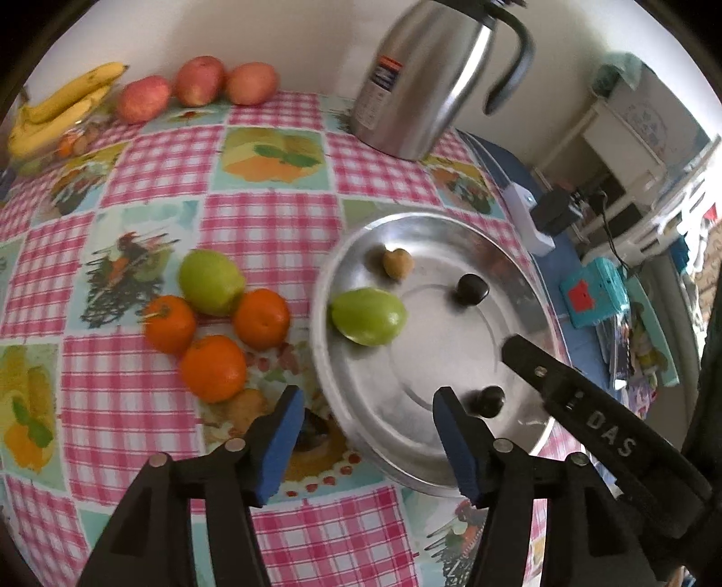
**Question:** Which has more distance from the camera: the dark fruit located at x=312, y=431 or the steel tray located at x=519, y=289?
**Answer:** steel tray

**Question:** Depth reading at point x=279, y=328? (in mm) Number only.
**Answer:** 159

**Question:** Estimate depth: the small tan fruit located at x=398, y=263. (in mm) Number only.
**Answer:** 217

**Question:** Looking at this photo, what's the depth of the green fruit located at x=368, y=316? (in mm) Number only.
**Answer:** 171

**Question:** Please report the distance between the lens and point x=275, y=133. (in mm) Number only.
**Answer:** 257

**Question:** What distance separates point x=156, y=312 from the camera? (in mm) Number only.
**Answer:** 129

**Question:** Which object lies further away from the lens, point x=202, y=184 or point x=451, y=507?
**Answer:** point x=202, y=184

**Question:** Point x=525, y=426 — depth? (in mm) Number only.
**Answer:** 204

